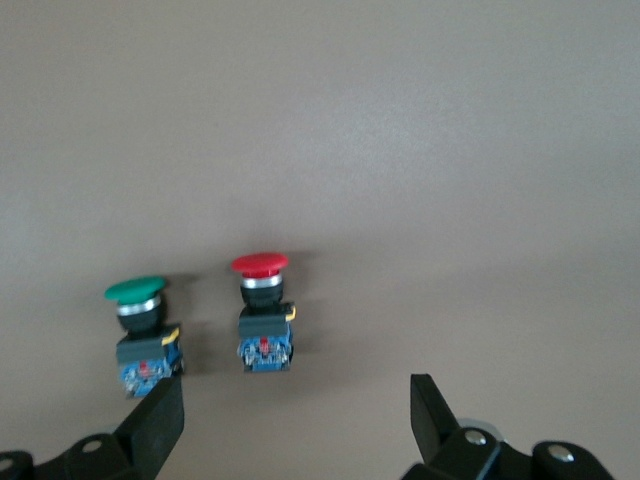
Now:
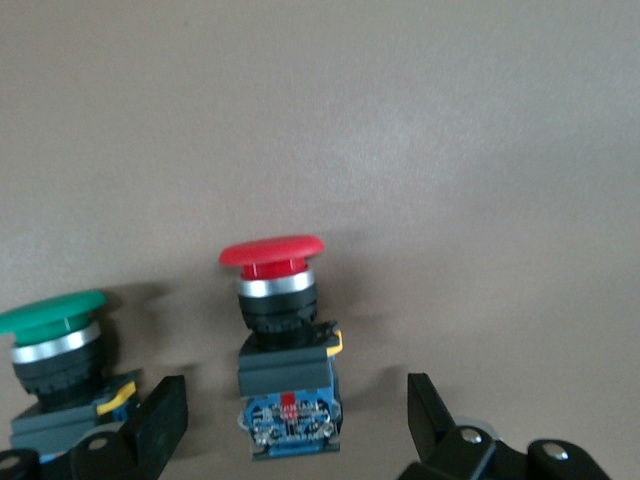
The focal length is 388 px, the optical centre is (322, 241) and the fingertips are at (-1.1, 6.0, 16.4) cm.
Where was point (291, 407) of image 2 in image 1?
[265, 345]
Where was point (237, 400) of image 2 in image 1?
[235, 342]
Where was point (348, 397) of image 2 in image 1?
[298, 344]
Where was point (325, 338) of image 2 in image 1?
[285, 311]
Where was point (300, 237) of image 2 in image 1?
[276, 255]
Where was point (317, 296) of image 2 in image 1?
[283, 288]
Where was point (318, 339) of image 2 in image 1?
[282, 311]
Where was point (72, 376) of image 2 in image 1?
[147, 324]
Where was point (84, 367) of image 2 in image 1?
[153, 319]
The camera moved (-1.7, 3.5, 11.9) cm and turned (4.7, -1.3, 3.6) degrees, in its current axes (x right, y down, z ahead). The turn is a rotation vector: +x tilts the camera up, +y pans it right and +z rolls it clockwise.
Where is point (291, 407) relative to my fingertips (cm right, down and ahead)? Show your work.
In image 1: (265, 345)
Lens distortion: small
Corrected for the turn = (265, 345) rotated by (-4.7, 1.3, -3.6) degrees = (280, 383)
Disparity in y = 383 - 407 = -24 px
Pixels from centre = 383 - 241 = 142 px
Depth = (focal length × move down - pixels from centre × move ahead) / disparity = (388 × 3.5 - 142 × 11.9) / (-24) = (1358 - 1689.8) / (-24) = -331.8 / (-24) = 13.8 cm
Right of the camera = (x - centre x) × depth / focal length = (291 - 322) × 13.8 / 388 = -1.1 cm
Down from the camera = (y - centre y) × depth / focal length = (407 - 241) × 13.8 / 388 = 5.9 cm
Offset = (right, down, depth) - fingertips = (-1.1, 5.9, 13.8) - (-1.1, 6.0, 16.4) = (0.0, -0.1, -2.6) cm
Between the fingers? maybe
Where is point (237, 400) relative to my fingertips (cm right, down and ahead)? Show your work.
In image 1: (235, 342)
Lens distortion: small
Corrected for the turn = (235, 342) rotated by (-4.7, 1.3, -3.6) degrees = (250, 381)
Disparity in y = 381 - 400 = -19 px
Pixels from centre = 381 - 241 = 140 px
Depth = (focal length × move down - pixels from centre × move ahead) / disparity = (388 × 3.5 - 140 × 11.9) / (-19) = (1358 - 1666) / (-19) = -308 / (-19) = 16.2 cm
Right of the camera = (x - centre x) × depth / focal length = (237 - 322) × 16.2 / 388 = -3.5 cm
Down from the camera = (y - centre y) × depth / focal length = (400 - 241) × 16.2 / 388 = 6.6 cm
Offset = (right, down, depth) - fingertips = (-3.5, 6.6, 16.2) - (-1.1, 6.0, 16.4) = (-2.4, 0.6, -0.2) cm
Between the fingers? maybe
